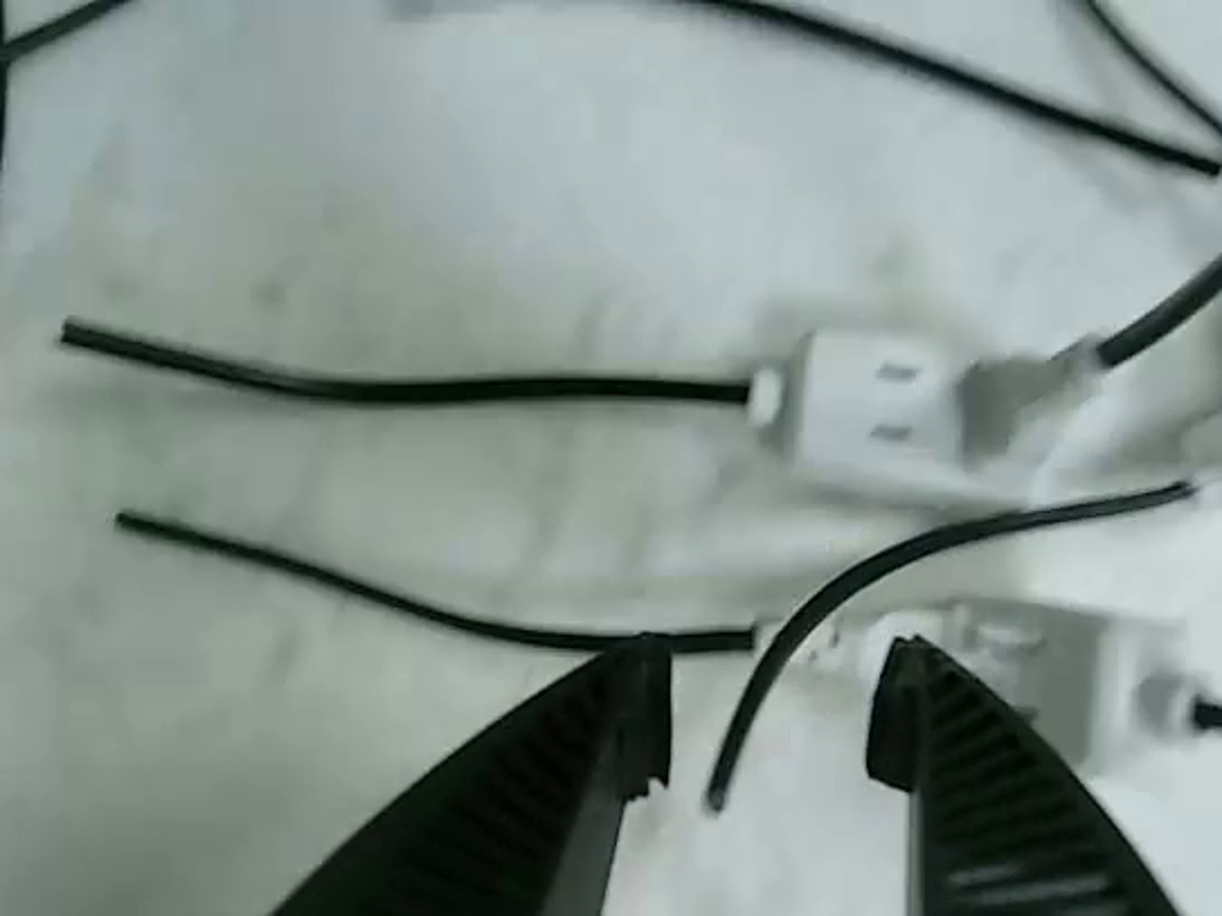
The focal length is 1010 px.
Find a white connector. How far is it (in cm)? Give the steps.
Position in the image: (876, 415)
Edge pixels: (918, 502), (927, 343)
Size in pixels = √((927 − 918)² + (502 − 343)²) = 159 px
True size ≈ 3.3 cm
Distance from the camera = focal length × true size / size in pixels = 1010 × 3.3 / 159 = 21.0 cm
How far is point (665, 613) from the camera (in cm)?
20.7
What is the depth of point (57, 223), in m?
0.210
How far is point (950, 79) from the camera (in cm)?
22.0
